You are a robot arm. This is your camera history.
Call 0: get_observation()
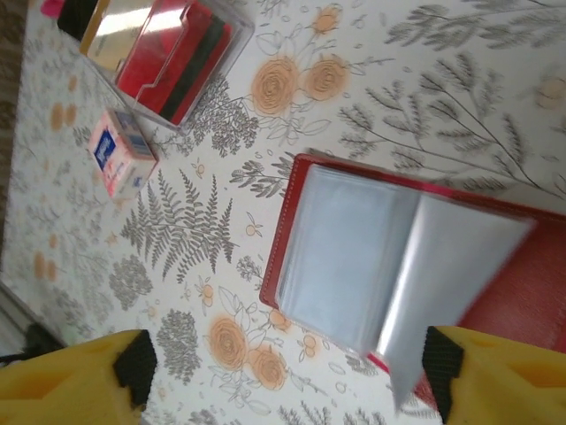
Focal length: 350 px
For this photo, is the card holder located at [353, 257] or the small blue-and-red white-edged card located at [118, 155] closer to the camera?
The card holder.

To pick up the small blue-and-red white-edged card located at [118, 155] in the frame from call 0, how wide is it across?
5.2 cm.

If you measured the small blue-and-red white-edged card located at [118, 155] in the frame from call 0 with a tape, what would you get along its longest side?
7.6 cm.

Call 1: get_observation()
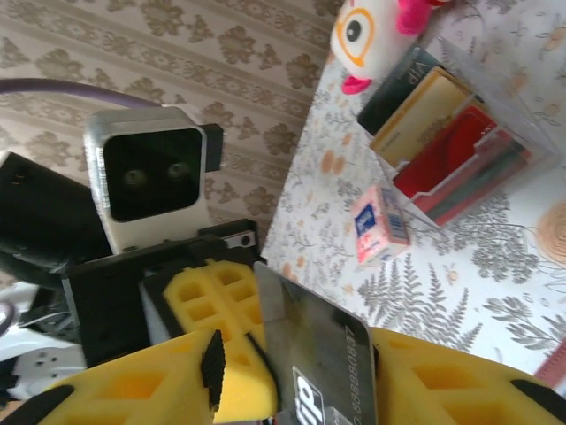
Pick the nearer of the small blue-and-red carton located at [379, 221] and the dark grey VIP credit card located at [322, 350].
The dark grey VIP credit card.

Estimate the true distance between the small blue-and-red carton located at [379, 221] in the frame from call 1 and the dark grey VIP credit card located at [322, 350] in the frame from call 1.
27.9 cm.

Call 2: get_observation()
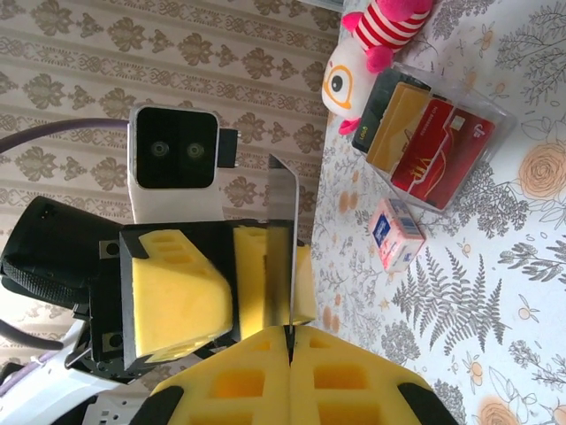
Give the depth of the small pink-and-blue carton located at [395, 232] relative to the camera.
37.3 cm.

